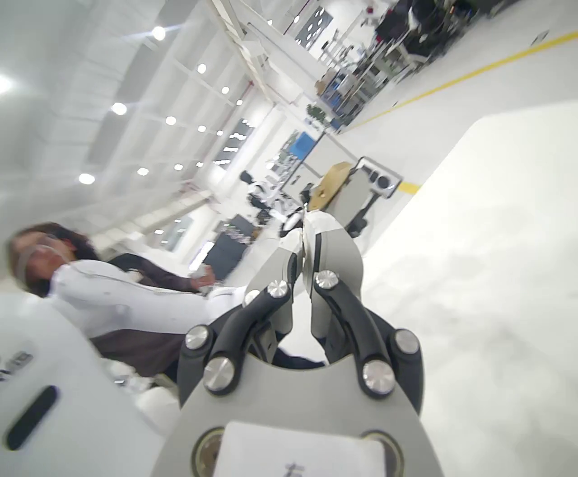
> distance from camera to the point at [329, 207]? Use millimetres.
The camera is 193 mm from the point at [329, 207].
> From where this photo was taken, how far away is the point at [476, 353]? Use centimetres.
Roughly 26.8 cm.
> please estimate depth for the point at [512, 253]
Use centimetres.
Approximately 29.8 cm.
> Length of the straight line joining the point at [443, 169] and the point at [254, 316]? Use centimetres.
Roughly 64.7 cm in a straight line.
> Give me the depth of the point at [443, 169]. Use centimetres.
54.8 cm or so.
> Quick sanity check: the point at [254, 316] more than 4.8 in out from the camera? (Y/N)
N.
